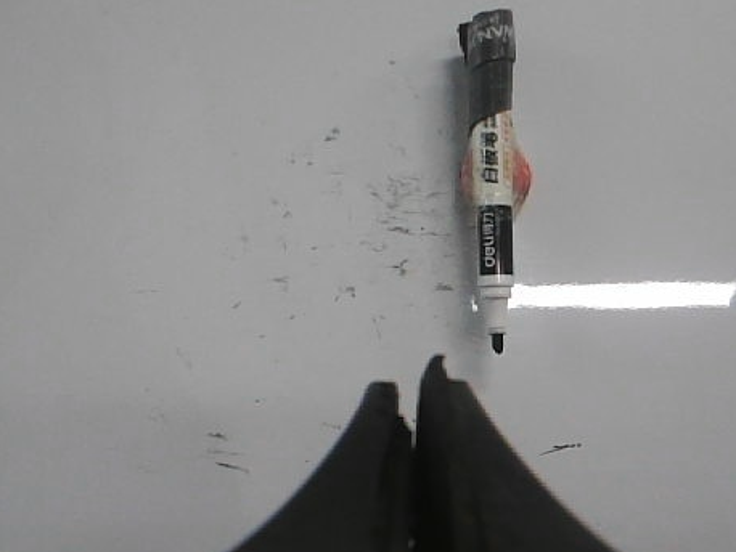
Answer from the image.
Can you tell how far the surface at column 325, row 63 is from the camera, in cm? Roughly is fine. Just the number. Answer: 34
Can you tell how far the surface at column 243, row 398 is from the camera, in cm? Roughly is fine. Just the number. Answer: 33
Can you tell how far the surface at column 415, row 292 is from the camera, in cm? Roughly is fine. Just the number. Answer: 33
